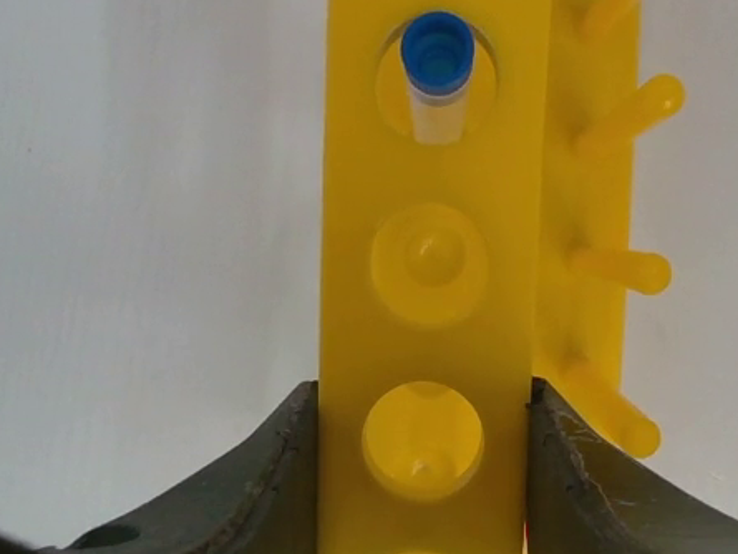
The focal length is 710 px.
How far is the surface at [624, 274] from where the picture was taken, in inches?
7.2 in
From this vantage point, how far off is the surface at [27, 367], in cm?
23.3 cm
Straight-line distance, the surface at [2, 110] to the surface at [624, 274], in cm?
19.2 cm
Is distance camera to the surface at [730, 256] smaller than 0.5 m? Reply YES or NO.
YES
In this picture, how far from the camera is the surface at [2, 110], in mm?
231 mm
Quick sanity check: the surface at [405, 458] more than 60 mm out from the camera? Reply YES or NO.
YES
